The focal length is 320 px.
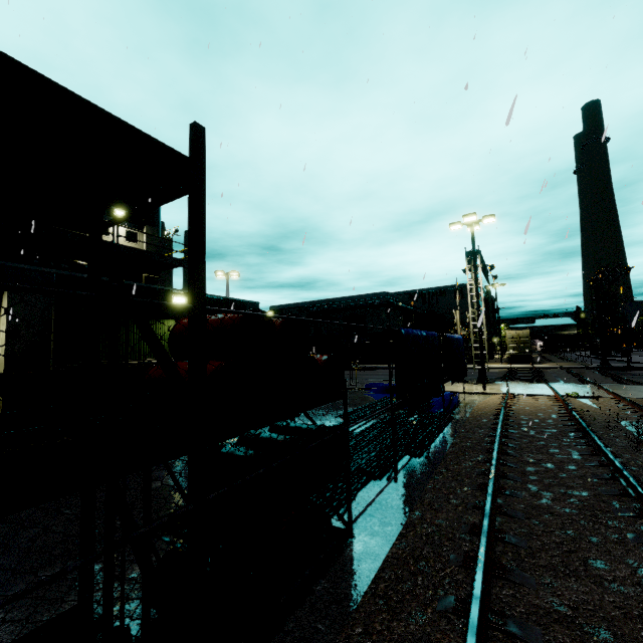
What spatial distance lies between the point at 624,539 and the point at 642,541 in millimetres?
175

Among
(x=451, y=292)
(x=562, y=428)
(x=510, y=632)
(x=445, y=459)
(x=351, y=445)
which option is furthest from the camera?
(x=451, y=292)

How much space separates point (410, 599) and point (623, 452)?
23.6ft

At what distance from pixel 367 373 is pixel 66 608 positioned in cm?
3422

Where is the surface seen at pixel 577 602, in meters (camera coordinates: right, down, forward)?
(2.57, 2.82, 3.23)

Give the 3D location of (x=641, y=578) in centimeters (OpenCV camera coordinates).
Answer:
(350, 281, 352)

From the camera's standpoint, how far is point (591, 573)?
3.62 meters

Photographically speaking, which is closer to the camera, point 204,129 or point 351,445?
point 204,129

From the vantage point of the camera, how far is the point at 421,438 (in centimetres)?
909

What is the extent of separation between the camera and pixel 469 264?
73.9ft

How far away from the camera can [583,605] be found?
3188mm

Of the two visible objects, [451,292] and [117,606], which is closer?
[117,606]

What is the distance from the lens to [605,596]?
329 centimetres

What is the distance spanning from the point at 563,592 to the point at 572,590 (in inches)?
4.5

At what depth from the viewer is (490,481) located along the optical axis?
5562mm

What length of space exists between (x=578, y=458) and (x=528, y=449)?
3.14 feet

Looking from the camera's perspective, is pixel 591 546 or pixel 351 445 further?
pixel 351 445

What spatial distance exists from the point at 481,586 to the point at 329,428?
7.56 ft

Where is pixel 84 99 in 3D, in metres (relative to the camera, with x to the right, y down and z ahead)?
(-1.53, -1.43, 2.08)

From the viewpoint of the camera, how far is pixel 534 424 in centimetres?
1022

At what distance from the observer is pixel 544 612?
312cm

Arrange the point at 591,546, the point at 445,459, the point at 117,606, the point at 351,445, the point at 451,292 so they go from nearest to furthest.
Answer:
the point at 117,606 → the point at 591,546 → the point at 445,459 → the point at 351,445 → the point at 451,292

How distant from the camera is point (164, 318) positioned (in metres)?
11.4
